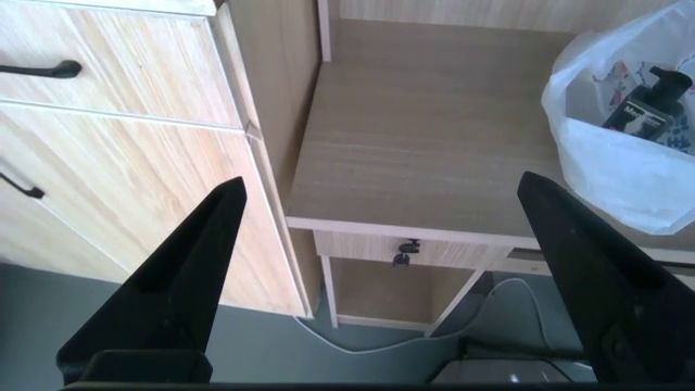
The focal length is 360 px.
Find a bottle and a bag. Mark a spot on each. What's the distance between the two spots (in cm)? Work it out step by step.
Bottle: pixel (647, 112), depth ≈ 45.7 cm
Bag: pixel (628, 173), depth ≈ 41.8 cm
Offset across the image ≈ 9.8 cm
Depth offset = 45.7 − 41.8 = 3.9 cm
Straight-line distance = √(offset across the image² + depth offset²) = √(9.8² + 3.9²) = 10.5 cm
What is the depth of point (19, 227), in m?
0.84
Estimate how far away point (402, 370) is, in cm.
102.4
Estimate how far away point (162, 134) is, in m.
0.43
